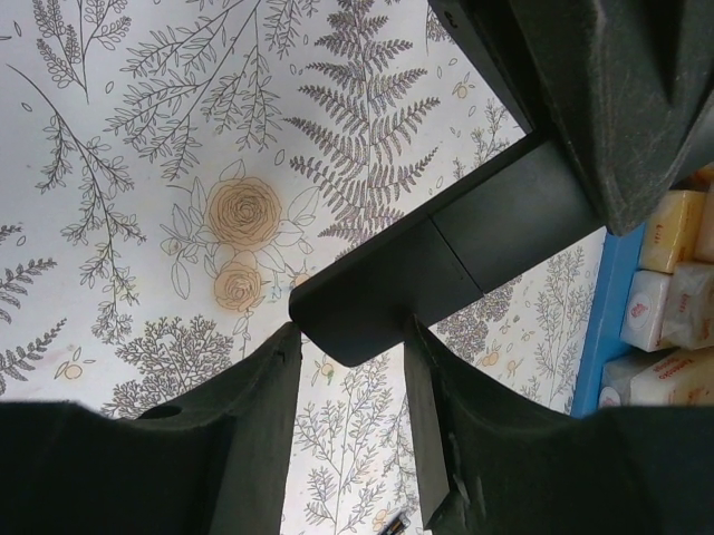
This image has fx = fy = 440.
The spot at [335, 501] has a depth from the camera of 12.3 inches.
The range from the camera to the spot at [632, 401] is 14.9 inches.
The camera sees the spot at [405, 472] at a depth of 13.2 inches.
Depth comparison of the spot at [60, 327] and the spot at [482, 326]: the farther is the spot at [482, 326].
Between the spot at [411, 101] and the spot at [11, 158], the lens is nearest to the spot at [11, 158].
